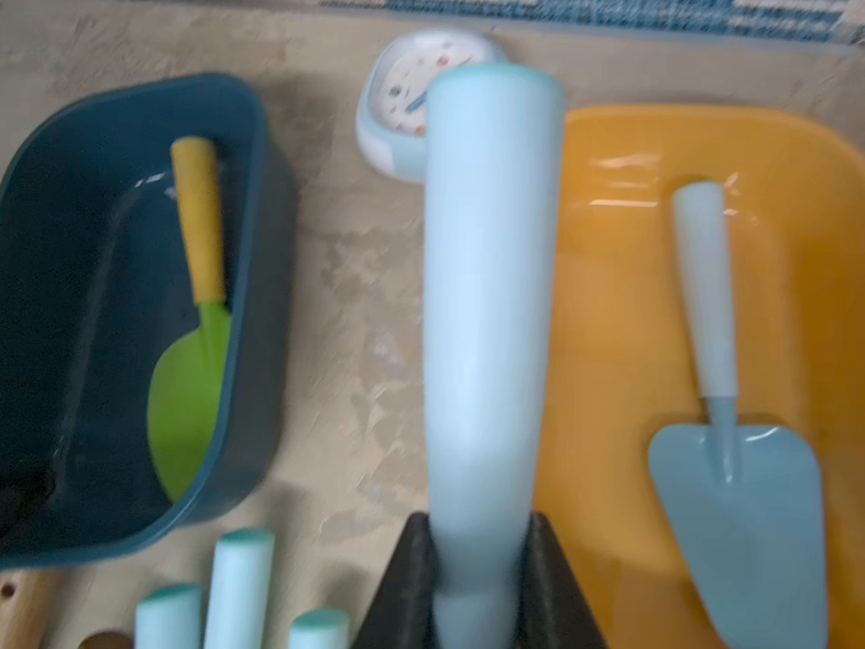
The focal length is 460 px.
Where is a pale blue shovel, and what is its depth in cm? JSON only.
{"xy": [736, 477], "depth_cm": 20.8}
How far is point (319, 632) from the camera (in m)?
0.205
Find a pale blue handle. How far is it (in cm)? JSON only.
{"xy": [497, 105], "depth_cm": 6.8}
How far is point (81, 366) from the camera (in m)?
0.294
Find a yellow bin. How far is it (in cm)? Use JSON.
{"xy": [832, 357], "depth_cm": 21.4}
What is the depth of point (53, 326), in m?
0.284
